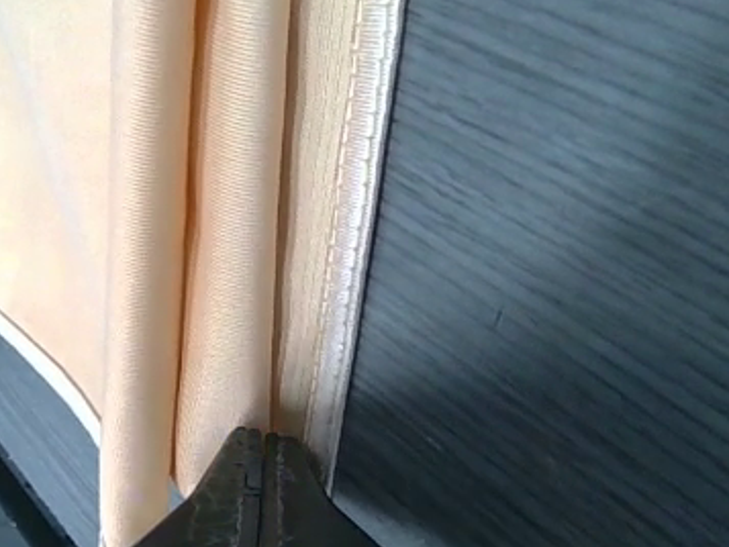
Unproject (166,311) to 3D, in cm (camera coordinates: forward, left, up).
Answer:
(14.7, 3.7, -0.7)

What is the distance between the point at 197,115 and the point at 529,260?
63 mm

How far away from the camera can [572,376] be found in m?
0.101

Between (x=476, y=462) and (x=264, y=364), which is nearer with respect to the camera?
(x=476, y=462)

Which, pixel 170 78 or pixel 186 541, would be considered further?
pixel 170 78

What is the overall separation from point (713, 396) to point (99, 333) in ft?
0.467

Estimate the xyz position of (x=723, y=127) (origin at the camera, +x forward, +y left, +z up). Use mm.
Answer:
(82, -34, 14)

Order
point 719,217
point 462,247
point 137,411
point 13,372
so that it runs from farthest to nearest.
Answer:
point 13,372 > point 137,411 > point 462,247 > point 719,217

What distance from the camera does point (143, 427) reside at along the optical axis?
6.16 inches

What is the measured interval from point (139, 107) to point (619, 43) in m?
0.077

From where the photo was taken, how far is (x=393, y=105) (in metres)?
0.110

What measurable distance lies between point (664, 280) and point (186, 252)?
0.083 metres

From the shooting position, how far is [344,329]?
4.98 inches

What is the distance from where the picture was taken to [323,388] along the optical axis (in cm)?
13.3

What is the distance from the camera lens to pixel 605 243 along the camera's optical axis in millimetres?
94

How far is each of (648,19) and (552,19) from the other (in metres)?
0.011

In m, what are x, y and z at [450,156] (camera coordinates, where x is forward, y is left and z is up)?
(0.105, -0.011, 0.015)

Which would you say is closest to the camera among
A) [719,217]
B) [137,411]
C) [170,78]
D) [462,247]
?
[719,217]

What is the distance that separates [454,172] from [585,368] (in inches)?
1.16

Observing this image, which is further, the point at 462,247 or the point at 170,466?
the point at 170,466

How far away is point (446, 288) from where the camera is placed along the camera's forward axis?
0.112 meters

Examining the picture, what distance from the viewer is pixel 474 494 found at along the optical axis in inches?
4.65

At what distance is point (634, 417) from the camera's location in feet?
0.317
